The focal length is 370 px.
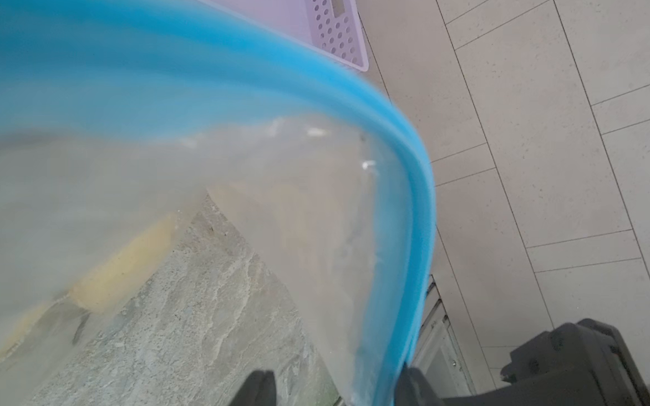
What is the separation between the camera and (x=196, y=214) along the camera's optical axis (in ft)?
1.161

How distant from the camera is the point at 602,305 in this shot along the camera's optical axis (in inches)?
19.62

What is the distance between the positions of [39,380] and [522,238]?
0.552 meters

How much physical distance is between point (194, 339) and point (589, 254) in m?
0.493

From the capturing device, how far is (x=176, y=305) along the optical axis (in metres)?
0.327

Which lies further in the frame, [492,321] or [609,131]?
[492,321]

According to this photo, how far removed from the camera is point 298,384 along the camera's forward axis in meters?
0.399

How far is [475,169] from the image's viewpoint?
0.545 metres

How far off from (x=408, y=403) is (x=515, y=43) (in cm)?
50.4

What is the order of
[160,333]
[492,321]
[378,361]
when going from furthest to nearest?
[492,321] > [160,333] > [378,361]

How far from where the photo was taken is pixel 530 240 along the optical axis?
1.740ft

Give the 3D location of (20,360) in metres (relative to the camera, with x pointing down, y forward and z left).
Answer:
(0.092, 0.250, 0.192)

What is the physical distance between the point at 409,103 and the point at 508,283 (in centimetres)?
30.0

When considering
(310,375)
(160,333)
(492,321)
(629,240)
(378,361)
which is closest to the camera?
(378,361)

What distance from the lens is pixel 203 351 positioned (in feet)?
1.102

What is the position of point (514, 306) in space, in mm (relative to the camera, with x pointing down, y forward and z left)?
(148, 574, -291)

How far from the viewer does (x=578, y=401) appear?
0.445 feet

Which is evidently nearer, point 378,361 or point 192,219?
point 378,361

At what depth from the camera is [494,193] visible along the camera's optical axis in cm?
53.9

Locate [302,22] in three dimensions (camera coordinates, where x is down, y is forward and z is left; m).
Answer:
(-0.249, 0.529, 0.034)

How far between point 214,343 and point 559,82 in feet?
1.577

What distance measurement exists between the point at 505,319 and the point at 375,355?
55.7 centimetres

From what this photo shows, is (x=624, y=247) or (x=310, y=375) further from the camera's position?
(x=624, y=247)
